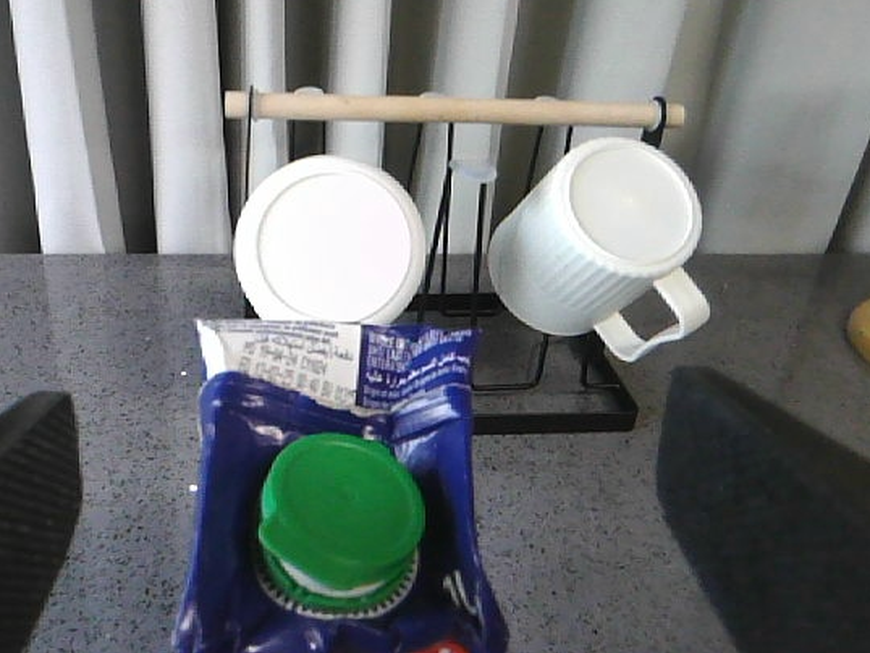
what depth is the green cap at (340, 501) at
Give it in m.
0.144 m
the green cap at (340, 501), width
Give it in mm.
30 mm
